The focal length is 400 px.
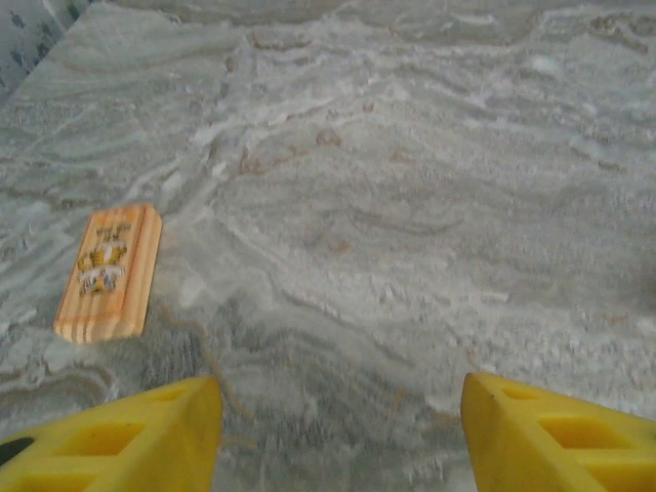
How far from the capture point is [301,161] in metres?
0.212

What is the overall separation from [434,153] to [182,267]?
0.439 feet

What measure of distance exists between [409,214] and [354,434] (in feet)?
0.314

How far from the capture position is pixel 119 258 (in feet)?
0.552

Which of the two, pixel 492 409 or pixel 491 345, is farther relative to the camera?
pixel 491 345

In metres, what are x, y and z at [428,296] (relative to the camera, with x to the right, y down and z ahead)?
(0.037, 0.020, 0.157)

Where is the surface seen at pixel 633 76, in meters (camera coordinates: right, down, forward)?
(0.170, -0.096, 0.224)

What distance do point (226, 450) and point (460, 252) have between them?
11.6 cm

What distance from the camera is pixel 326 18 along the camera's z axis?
1.004 feet

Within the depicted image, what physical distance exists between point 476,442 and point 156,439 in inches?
2.50

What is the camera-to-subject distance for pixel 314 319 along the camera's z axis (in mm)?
157

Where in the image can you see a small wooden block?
(108, 271)

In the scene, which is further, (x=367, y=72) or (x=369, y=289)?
(x=367, y=72)

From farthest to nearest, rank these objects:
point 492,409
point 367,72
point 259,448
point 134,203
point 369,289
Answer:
point 367,72 → point 134,203 → point 369,289 → point 259,448 → point 492,409

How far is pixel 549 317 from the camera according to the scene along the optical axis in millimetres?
147

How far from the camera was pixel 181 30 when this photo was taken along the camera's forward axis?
323 millimetres

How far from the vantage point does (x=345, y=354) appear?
0.147 m

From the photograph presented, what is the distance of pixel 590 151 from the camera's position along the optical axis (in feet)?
0.636
